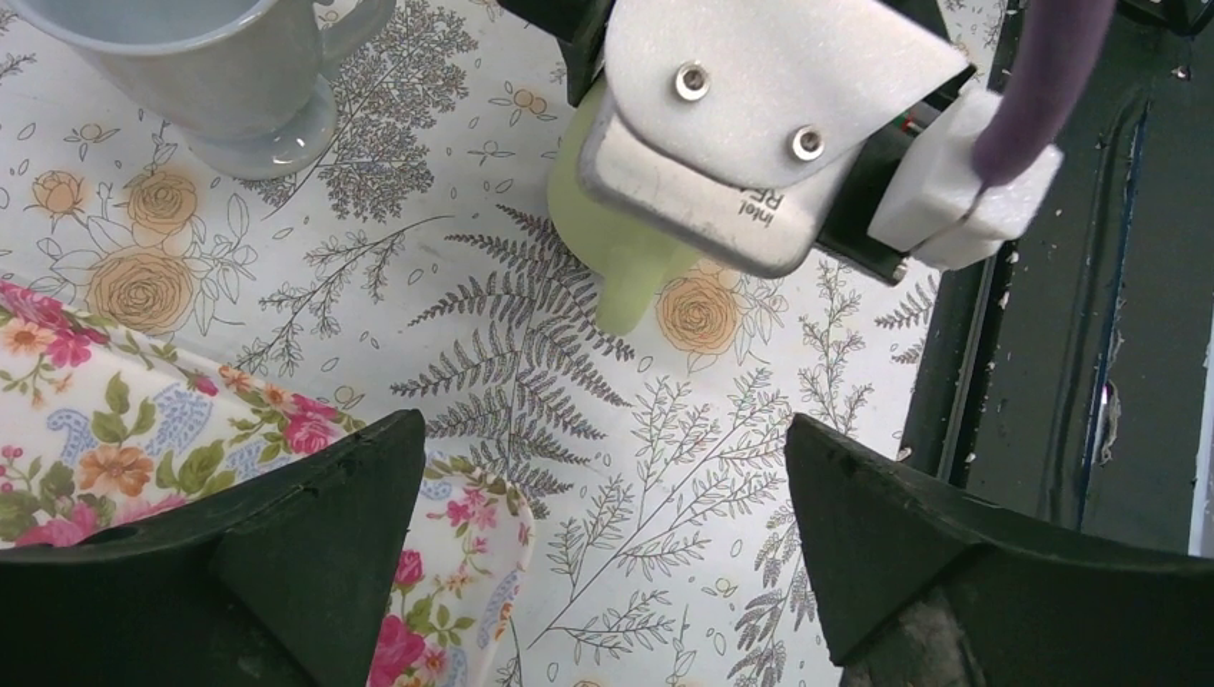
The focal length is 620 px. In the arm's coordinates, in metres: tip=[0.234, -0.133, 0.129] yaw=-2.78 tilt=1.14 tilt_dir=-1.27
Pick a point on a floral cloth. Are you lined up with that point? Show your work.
Floral cloth: at (100, 458)
Spot straight below the gripper: (563, 466)
Offset right in the picture ~ -0.177 m
Offset up in the picture ~ -0.001 m
Picture right, in the arm's axes = (cos(yaw), sin(yaw)) = (cos(-2.78), sin(-2.78)) = (-0.935, -0.354)
Picture up, in the arm's axes = (-sin(yaw), cos(yaw)) = (0.354, -0.935)
Move = offset right * picture right + offset up * picture up = -0.177 * (-0.935, -0.354) + (-0.001) * (0.354, -0.935) = (0.165, 0.064) m
New position = tip + move = (0.234, -0.133) + (0.165, 0.064) = (0.399, -0.069) m
Distance to move = sqrt(0.165**2 + 0.064**2) = 0.177 m
Lined up (within 0.02 m)? 0.177 >= 0.02, so no
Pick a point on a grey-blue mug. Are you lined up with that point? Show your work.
Grey-blue mug: at (216, 73)
Spot straight below the gripper: (563, 466)
Offset right in the picture ~ -0.120 m
Offset up in the picture ~ 0.114 m
Picture right, in the arm's axes = (cos(yaw), sin(yaw)) = (cos(-2.78), sin(-2.78)) = (-0.935, -0.354)
Picture up, in the arm's axes = (-sin(yaw), cos(yaw)) = (0.354, -0.935)
Move = offset right * picture right + offset up * picture up = -0.120 * (-0.935, -0.354) + 0.114 * (0.354, -0.935) = (0.153, -0.064) m
New position = tip + move = (0.234, -0.133) + (0.153, -0.064) = (0.387, -0.197) m
Distance to move = sqrt(0.153**2 + (-0.064)**2) = 0.166 m
Lined up (within 0.02 m)? 0.166 >= 0.02, so no
